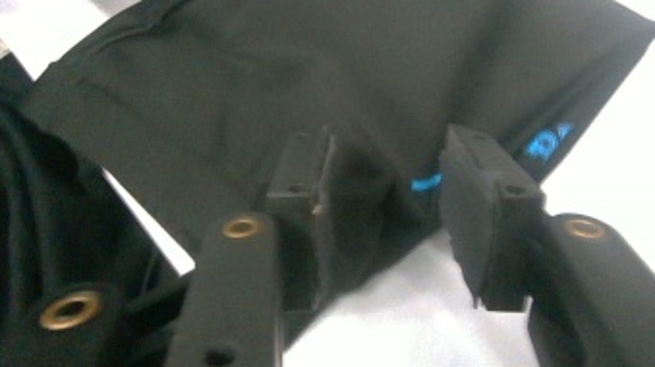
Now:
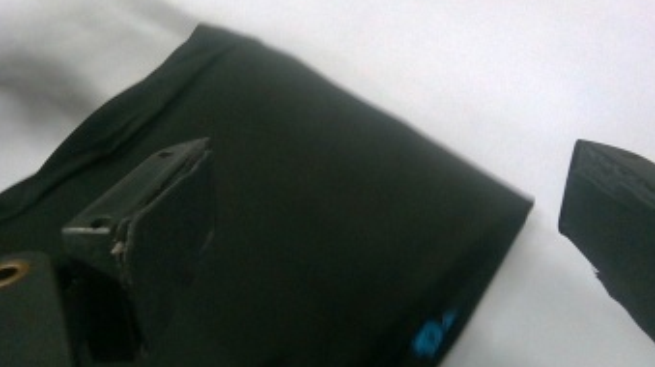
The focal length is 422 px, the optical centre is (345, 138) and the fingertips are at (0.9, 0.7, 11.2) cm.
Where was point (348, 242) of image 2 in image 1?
[459, 60]
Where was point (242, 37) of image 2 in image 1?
out of view
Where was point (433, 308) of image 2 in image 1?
[548, 119]
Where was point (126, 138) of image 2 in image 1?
out of view
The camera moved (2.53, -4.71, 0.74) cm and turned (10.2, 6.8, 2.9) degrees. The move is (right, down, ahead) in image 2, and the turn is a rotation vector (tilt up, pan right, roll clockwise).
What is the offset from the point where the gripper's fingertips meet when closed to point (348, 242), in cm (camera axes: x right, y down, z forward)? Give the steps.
In image 1: (459, 60)
Lens distortion: small
Corrected for the turn = (459, 60) rotated by (-10.2, -6.8, -2.9) degrees = (403, 133)
Parallax in y = 133 − 242 = -109 px
Pixels from centre = 133 − 138 = -5 px
Depth = (focal length × move down − pixels from centre × move ahead) ÷ parallax = (422 × (-4.71) − (-5) × 0.74) ÷ (-109) = (-1987.62 − (-3.7)) ÷ (-109) = -1983.92 ÷ (-109) = 18.2 cm
Right of the camera = (x − centre x) × depth ÷ focal length = (348 − 345) × 18.2 ÷ 422 = 0.1 cm
Down from the camera = (y − centre y) × depth ÷ focal length = (242 − 138) × 18.2 ÷ 422 = 4.5 cm
From the fingertips = (right, down, depth) − fingertips = (0.1, 4.5, 18.2) − (0.9, 0.7, 11.2) = (-0.8, 3.8, 7.0) cm
If I closed now, would that point be between the fingertips? no
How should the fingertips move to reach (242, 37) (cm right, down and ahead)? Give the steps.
In image 1: out of view, so can't triangulate
Estimated depth ≈ 26.8 cm
Right of the camera = (x − centre x) × depth ÷ focal length = (242 − 345) × 26.8 ÷ 422 = -6.5 cm
Down from the camera = (y − centre y) × depth ÷ focal length = (37 − 138) × 26.8 ÷ 422 = -6.4 cm
From the fingertips = (right, down, depth) − fingertips = (-6.5, -6.4, 26.8) − (0.9, 0.7, 11.2) = (-7.4, -7.1, 15.6) cm
If I closed now, would that point be between the fingertips? no
